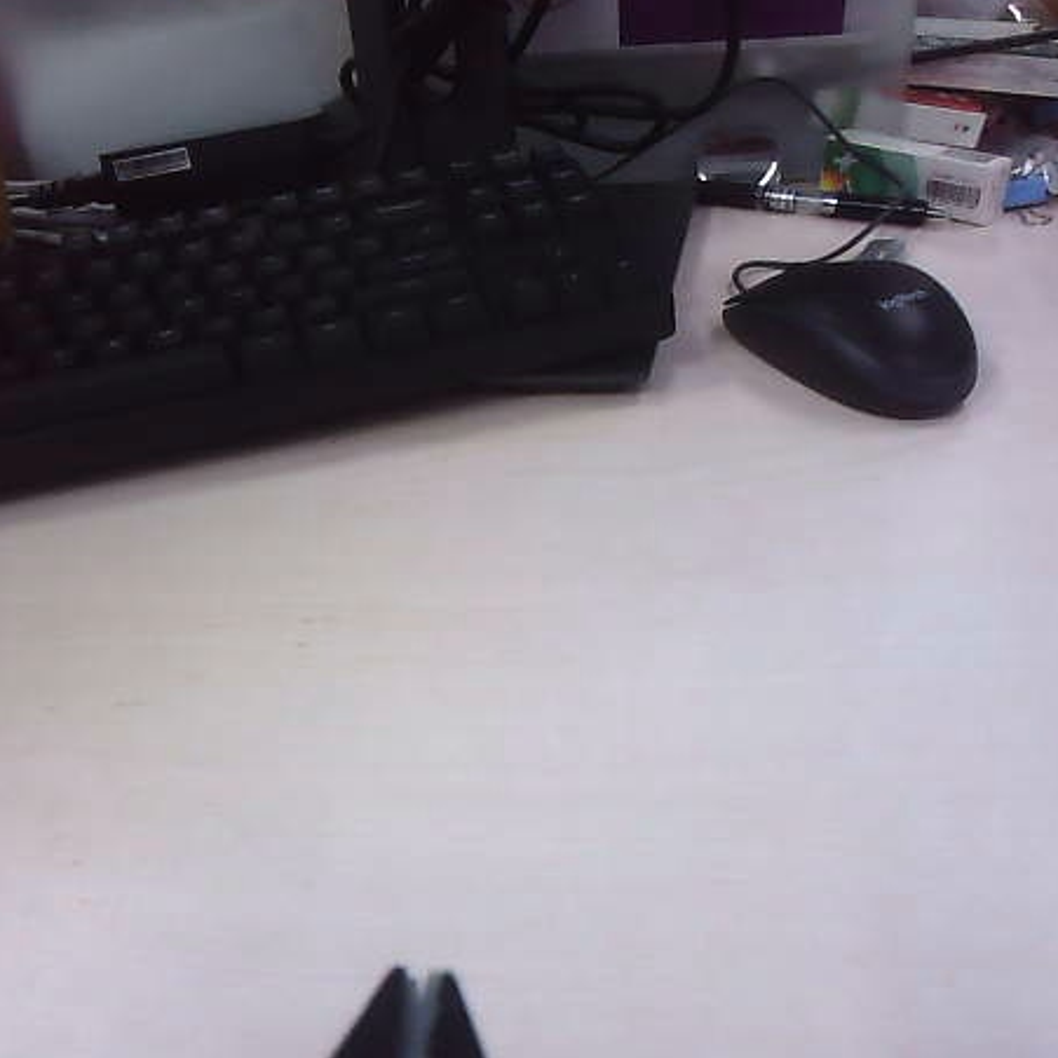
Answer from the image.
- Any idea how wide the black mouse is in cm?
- Close to 5.7 centimetres.
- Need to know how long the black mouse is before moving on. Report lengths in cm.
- Best guess, 8.9 centimetres.
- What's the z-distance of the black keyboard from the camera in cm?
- 41.1 centimetres or so.
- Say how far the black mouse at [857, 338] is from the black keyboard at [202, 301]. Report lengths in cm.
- My estimate is 24.5 centimetres.
